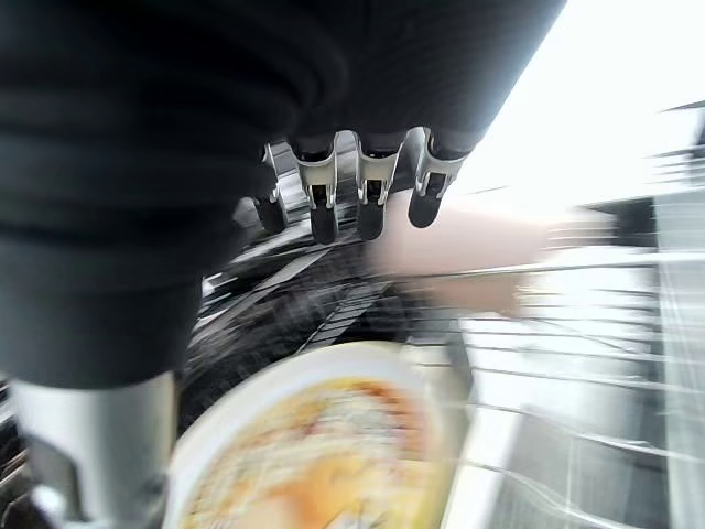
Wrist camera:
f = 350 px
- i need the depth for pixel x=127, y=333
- Roughly 6.7 centimetres from the viewpoint.
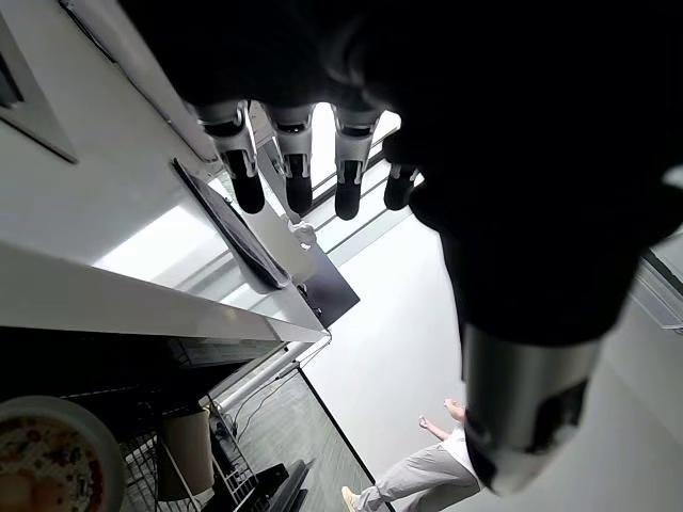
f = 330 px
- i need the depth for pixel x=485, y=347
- Roughly 7.6 centimetres from the viewpoint.
